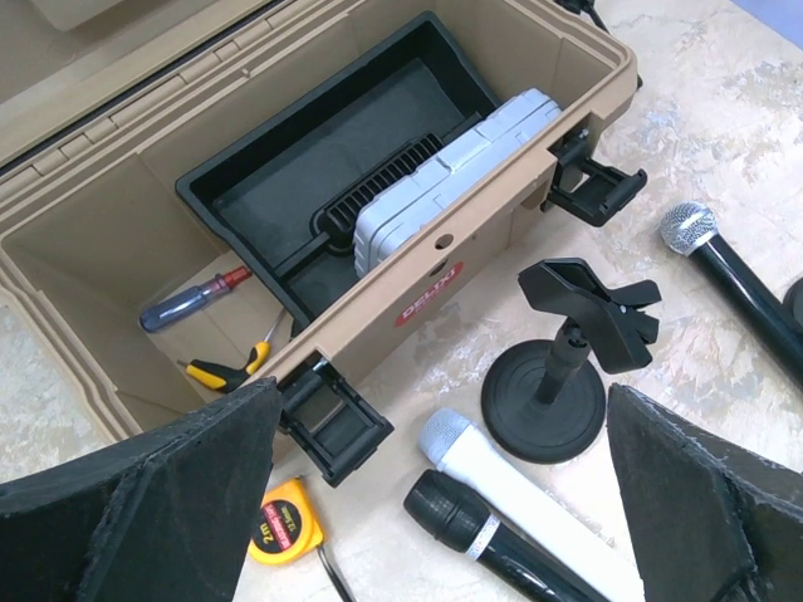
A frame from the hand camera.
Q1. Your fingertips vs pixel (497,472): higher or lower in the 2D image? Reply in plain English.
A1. In the 2D image, the fingertips appear higher than pixel (497,472).

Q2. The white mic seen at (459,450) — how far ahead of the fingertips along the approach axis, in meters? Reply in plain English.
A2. The approach depth from the fingertips to the white mic seen at (459,450) is about 0.117m.

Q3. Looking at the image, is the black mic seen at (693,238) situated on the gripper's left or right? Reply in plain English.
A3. Relative to the end effector, the black mic seen at (693,238) falls on the right.

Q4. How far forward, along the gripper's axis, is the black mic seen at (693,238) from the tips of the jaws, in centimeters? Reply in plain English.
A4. The forward offset of the black mic seen at (693,238) from the gripper's fingertips along the gripper's axis is 29.8cm.

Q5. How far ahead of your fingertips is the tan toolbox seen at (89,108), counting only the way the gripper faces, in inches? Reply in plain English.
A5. In the gripper's forward direction, the gap from the tips to the tan toolbox seen at (89,108) measures 10.8in.

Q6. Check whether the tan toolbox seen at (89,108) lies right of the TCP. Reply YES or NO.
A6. NO.

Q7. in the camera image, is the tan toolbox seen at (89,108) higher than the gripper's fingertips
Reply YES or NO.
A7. YES.

